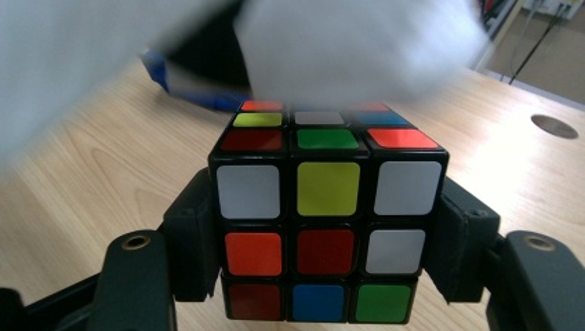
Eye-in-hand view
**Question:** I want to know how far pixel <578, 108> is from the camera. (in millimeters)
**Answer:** 1233 mm

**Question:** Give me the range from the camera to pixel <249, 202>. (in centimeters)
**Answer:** 7.1 cm

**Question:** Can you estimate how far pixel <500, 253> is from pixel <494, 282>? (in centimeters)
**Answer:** 0.6 cm

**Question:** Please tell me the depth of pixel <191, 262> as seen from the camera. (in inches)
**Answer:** 2.6 in

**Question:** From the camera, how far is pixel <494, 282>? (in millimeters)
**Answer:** 64 mm

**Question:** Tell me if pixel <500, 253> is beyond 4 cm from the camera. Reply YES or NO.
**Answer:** YES

